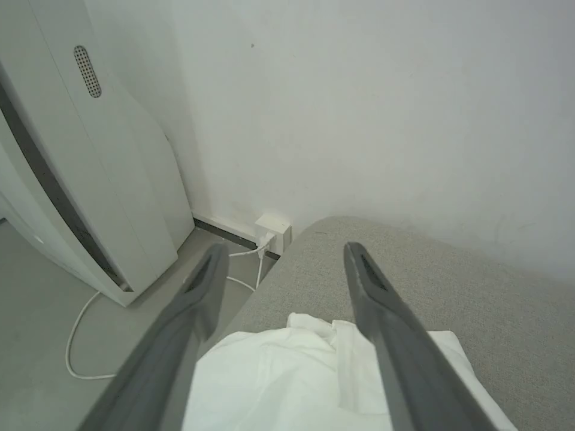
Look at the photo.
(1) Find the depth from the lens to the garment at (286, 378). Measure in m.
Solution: Approx. 0.255 m.
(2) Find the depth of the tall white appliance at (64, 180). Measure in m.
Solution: Approx. 0.523 m.
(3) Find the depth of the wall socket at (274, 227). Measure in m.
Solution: Approx. 0.855 m.
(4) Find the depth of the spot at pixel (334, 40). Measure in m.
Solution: Approx. 0.481 m.
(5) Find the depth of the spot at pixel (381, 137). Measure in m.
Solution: Approx. 0.542 m.
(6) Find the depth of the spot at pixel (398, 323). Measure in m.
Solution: Approx. 0.069 m.
